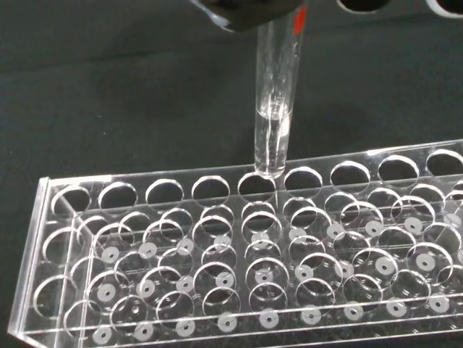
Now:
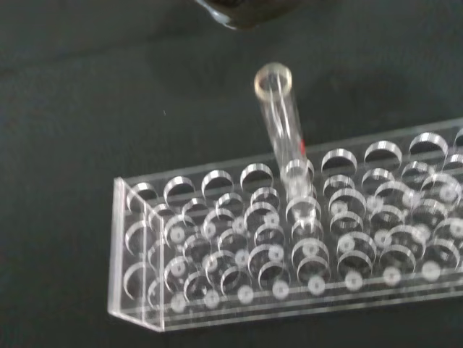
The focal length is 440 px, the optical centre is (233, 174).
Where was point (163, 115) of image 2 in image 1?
[109, 123]
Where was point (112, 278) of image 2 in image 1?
[20, 292]
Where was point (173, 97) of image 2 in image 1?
[122, 105]
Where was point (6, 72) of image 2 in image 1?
out of view
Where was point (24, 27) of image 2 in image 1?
out of view
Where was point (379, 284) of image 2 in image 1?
[339, 318]
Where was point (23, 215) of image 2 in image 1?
out of view
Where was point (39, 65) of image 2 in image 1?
out of view
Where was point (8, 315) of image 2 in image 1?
out of view
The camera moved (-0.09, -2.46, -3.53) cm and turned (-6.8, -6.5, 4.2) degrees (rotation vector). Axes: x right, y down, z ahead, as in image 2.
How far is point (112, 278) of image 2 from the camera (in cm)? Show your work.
Same point in image 1: (20, 292)
Lens distortion: small
Corrected for the turn = (20, 292) rotated by (6.8, 6.5, -4.2) degrees = (90, 246)
Parallax in y = 246 - 278 = -32 px
Pixels from centre = 246 - 174 = 72 px
Depth = (focal length × move down - pixels from centre × move ahead) / parallax = (440 × (-2.46) - 72 × (-3.53)) / (-32) = (-1082.4 - (-254.16)) / (-32) = -828.24 / (-32) = 25.9 cm
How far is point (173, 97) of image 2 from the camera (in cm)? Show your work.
Same point in image 1: (122, 105)
Lens distortion: small
Corrected for the turn = (122, 105) rotated by (6.8, 6.5, -4.2) degrees = (165, 59)
Parallax in y = 59 - 97 = -38 px
Pixels from centre = 59 - 174 = -115 px
Depth = (focal length × move down - pixels from centre × move ahead) / parallax = (440 × (-2.46) - (-115) × (-3.53)) / (-38) = (-1082.4 - 405.95) / (-38) = -1488.35 / (-38) = 39.2 cm
